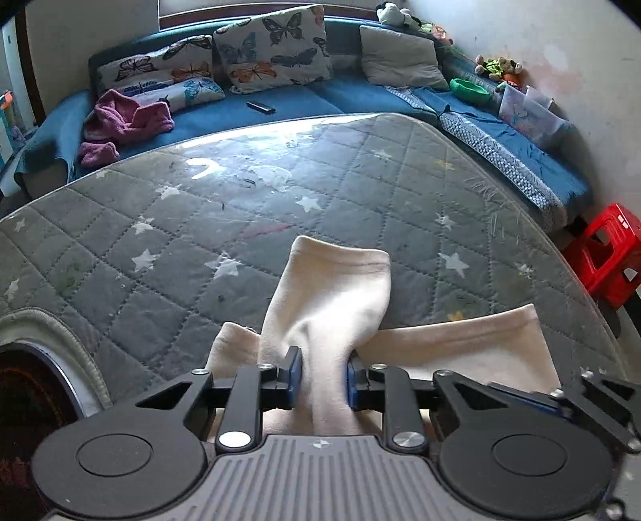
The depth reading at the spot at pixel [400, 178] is 12.4 in.
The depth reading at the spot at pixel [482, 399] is 3.0 in.
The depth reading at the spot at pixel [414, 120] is 16.5 in.
